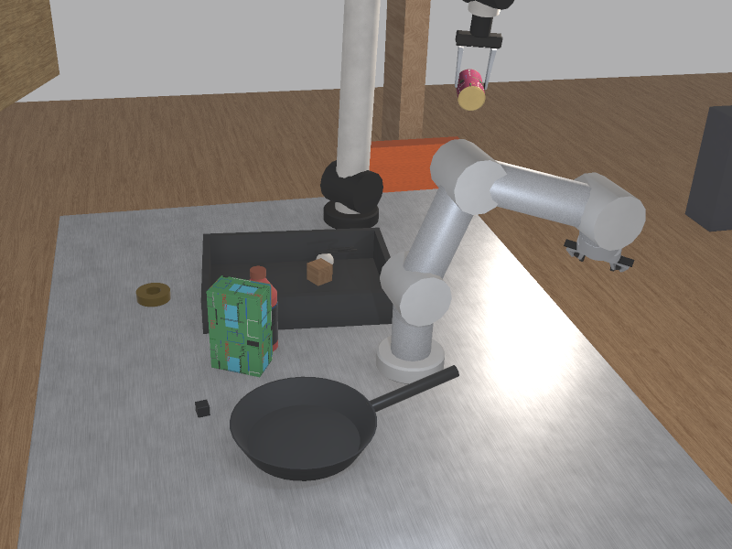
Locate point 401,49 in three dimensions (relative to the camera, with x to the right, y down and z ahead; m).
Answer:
(0.159, -1.012, 3.866)

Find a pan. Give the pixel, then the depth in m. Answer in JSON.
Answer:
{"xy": [313, 424], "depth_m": 1.454}

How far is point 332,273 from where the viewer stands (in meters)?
1.930

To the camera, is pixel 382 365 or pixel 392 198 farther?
pixel 392 198

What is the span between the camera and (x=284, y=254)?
196.2 cm

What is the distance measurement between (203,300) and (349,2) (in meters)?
0.758

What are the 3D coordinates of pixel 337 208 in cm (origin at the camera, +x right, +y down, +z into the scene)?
(-7.2, -16.6, 215.1)

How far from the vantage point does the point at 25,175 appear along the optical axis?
460.7 cm

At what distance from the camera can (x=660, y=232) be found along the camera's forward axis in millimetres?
4225

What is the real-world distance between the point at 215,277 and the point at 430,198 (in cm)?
70.2

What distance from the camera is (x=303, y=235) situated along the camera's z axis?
1946 millimetres

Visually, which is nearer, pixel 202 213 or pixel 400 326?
pixel 400 326

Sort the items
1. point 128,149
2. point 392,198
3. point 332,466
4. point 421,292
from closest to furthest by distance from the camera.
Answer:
point 332,466, point 421,292, point 392,198, point 128,149

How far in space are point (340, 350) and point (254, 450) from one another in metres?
0.331

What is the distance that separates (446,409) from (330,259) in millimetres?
544

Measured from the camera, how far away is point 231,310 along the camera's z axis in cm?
152.2

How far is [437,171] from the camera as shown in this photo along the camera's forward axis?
1470 mm

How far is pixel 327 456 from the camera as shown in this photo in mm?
1383
